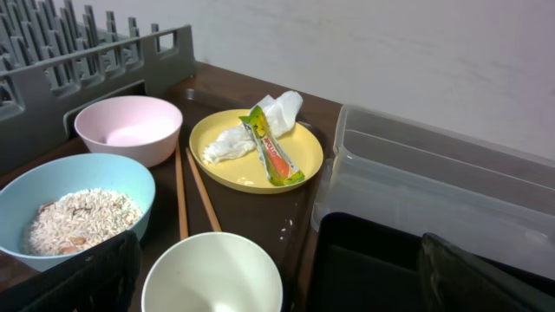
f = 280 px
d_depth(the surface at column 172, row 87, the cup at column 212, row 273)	12.8 in.
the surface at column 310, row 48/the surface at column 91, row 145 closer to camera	The surface at column 91, row 145.
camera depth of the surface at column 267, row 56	23.7 in.
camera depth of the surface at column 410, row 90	21.2 in.
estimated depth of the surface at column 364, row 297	10.1 in.
